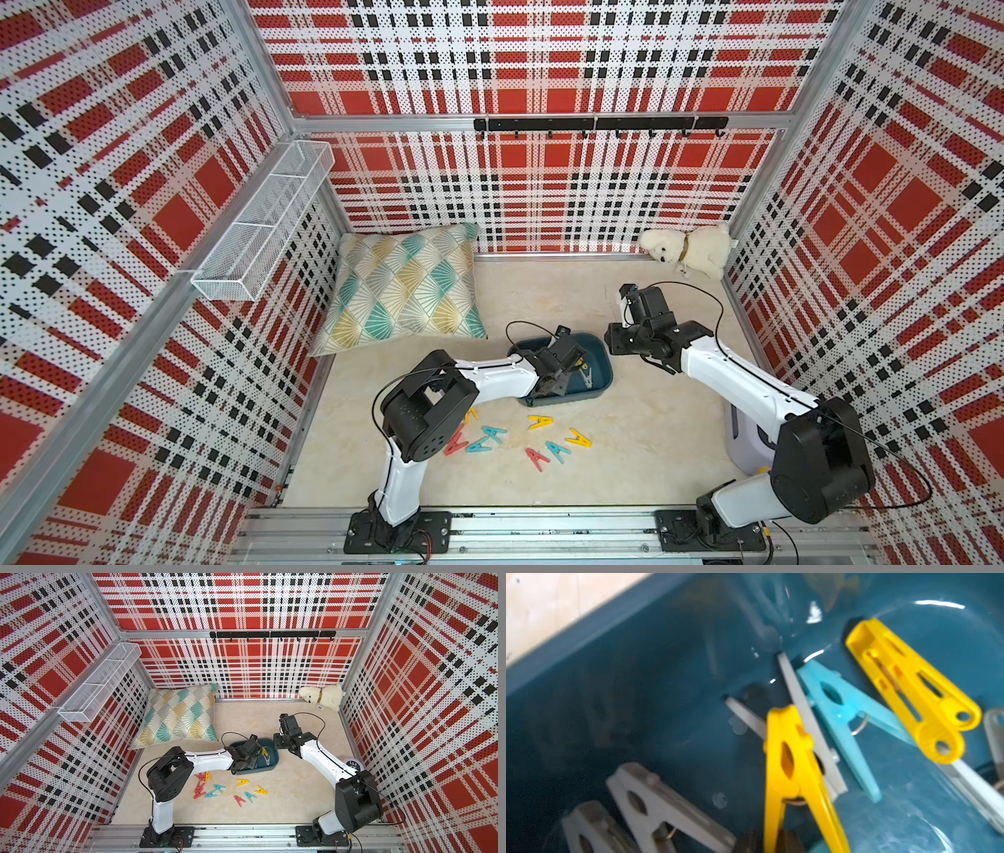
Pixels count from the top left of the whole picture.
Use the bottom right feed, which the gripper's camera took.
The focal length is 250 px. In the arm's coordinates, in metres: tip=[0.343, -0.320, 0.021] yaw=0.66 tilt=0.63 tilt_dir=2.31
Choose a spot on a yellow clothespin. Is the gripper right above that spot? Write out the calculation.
Yellow clothespin: at (793, 784)
Spot straight below the gripper: (765, 844)
Offset right in the image ≈ 0.011 m
Offset up in the image ≈ 0.022 m
Image right, in the arm's axes = (cos(yaw), sin(yaw)) = (cos(0.66), sin(0.66)) = (0.790, 0.613)
Image up, in the arm's axes = (-sin(yaw), cos(yaw)) = (-0.613, 0.790)
Move = offset right × image right + offset up × image up = 0.011 × (0.790, 0.613) + 0.022 × (-0.613, 0.790) = (-0.005, 0.024) m
Target = tip + move = (0.343, -0.320) + (-0.005, 0.024) = (0.338, -0.296) m
Length of the move = √((-0.005)² + 0.024²) = 0.025 m
Lined up (within 0.02 m)? 0.025 ≥ 0.02, so no
